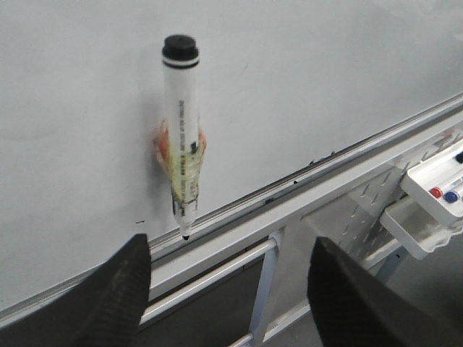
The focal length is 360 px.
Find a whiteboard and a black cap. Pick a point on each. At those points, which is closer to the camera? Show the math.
Whiteboard: pixel (304, 79), depth: about 23.4 cm
Black cap: pixel (181, 48), depth: about 14.2 cm
Compare the depths: 14.2 < 23.4
Closer to the camera: black cap
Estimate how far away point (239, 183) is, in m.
0.268
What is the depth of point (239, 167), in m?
0.255
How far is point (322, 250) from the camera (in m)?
0.104
